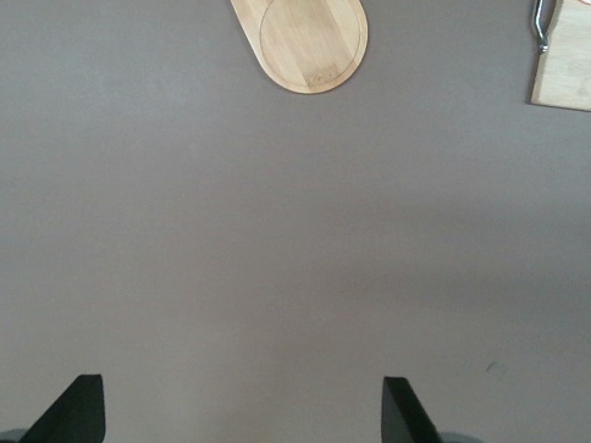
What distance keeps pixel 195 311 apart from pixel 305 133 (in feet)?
0.917

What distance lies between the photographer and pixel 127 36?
22.55 inches

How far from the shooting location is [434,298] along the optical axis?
64.0cm

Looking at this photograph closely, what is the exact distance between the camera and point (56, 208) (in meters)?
0.609

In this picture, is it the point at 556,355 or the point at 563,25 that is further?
the point at 556,355

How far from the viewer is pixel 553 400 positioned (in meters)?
0.670

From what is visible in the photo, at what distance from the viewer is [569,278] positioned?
639 millimetres

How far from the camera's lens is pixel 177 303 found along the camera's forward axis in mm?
635

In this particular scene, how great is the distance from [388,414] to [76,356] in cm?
61.7

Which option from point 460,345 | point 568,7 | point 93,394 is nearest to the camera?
point 93,394

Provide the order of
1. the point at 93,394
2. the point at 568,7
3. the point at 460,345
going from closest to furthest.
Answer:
1. the point at 93,394
2. the point at 568,7
3. the point at 460,345

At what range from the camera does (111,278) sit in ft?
2.059

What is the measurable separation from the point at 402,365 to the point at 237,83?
43.5 cm

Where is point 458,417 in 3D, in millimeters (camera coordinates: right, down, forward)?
(229, 277, 672)

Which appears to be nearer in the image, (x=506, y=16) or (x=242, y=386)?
(x=506, y=16)

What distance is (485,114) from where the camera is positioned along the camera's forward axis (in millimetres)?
599

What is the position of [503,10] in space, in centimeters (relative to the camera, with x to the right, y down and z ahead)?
(24.9, -25.3, 57.7)

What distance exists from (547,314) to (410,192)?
252 mm

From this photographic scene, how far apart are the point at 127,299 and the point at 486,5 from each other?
0.588m

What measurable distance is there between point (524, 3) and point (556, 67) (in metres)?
0.086

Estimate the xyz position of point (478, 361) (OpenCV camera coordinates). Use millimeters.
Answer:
(250, 193, 657)

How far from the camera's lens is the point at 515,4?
576mm
